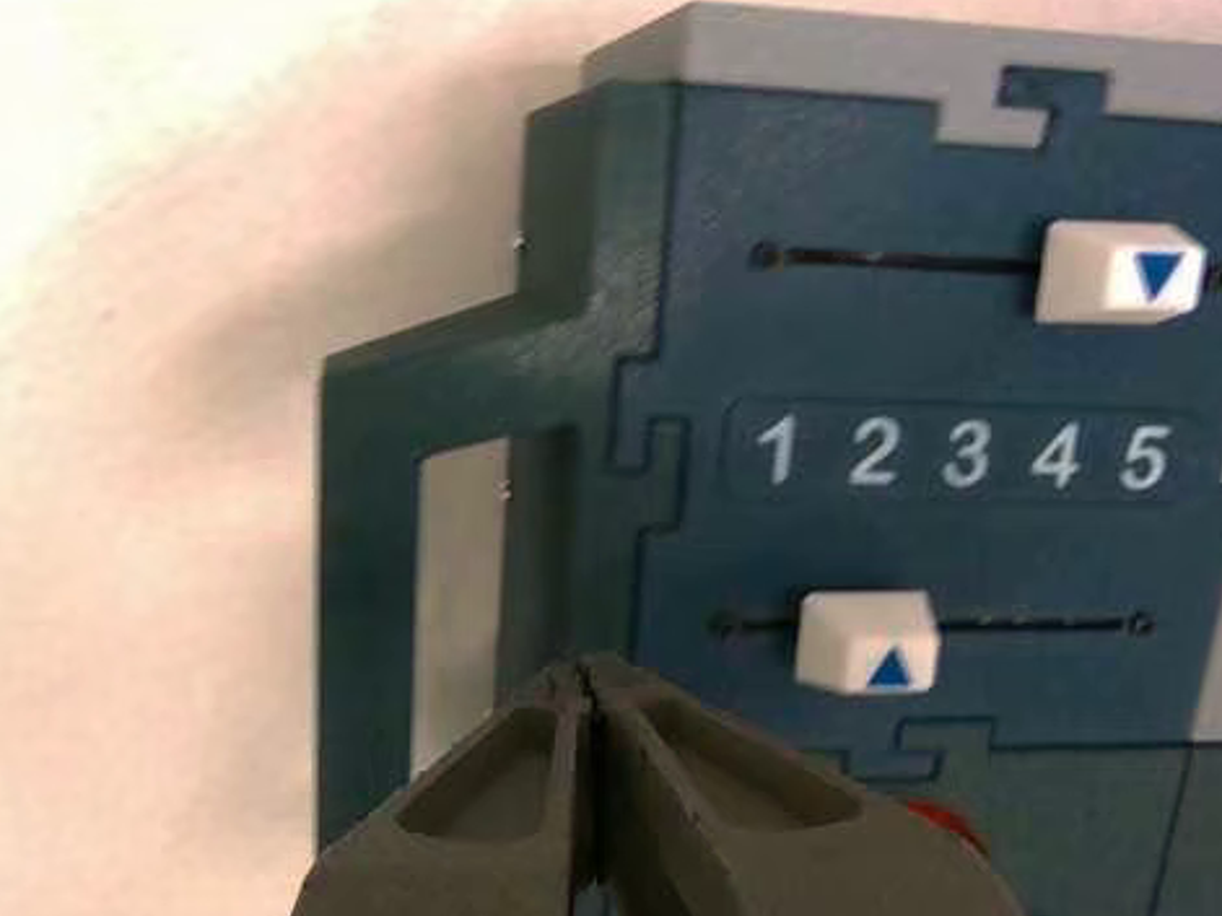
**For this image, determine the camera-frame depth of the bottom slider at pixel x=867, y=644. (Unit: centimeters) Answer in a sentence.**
The image puts the bottom slider at pixel x=867, y=644 at a depth of 16.2 cm.

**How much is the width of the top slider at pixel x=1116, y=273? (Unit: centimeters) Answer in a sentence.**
The estimated width of the top slider at pixel x=1116, y=273 is 1.4 cm.

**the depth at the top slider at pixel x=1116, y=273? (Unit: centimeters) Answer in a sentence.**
From the lens, the top slider at pixel x=1116, y=273 is about 14.8 cm away.

